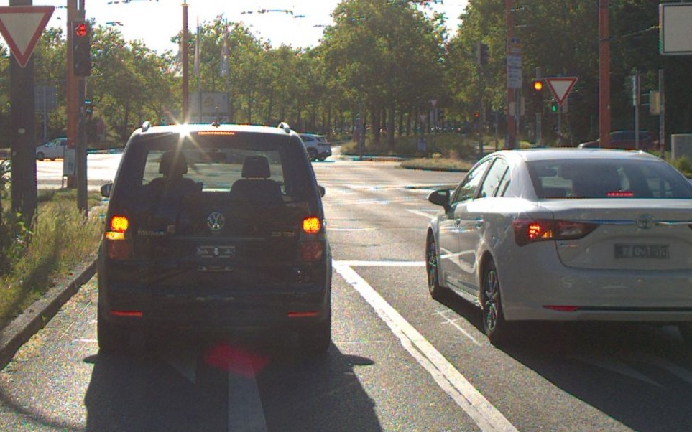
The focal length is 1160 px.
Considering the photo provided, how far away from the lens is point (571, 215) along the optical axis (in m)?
8.48

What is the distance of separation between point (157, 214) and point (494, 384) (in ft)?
8.15

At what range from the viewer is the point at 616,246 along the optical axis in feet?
27.3

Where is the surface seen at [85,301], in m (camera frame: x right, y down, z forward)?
(-2.46, 0.78, 10.88)

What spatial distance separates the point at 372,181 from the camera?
42.2m

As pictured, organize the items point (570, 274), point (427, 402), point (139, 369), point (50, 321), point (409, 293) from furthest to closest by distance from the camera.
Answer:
1. point (409, 293)
2. point (50, 321)
3. point (570, 274)
4. point (139, 369)
5. point (427, 402)

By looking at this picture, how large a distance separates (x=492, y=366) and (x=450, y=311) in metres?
2.63

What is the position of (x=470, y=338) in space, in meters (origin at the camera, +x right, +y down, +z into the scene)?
(0.96, 0.91, 9.34)

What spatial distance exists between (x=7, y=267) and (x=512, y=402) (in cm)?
641

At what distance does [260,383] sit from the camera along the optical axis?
299 inches

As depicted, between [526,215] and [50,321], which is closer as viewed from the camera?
[526,215]

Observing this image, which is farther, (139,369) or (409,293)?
(409,293)

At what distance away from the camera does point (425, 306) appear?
11.1 metres

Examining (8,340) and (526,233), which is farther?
(526,233)

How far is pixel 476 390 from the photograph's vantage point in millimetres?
7378

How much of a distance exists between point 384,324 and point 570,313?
2.03m

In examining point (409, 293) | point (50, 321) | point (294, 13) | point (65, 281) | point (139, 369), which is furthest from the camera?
point (294, 13)

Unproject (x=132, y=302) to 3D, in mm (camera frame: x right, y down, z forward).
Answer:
(-1452, 564, 7854)

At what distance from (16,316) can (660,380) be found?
15.8ft

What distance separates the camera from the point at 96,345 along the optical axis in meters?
8.68

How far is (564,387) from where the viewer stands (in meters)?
7.67

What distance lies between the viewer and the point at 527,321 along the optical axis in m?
8.97

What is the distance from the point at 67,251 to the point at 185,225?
5.63 metres
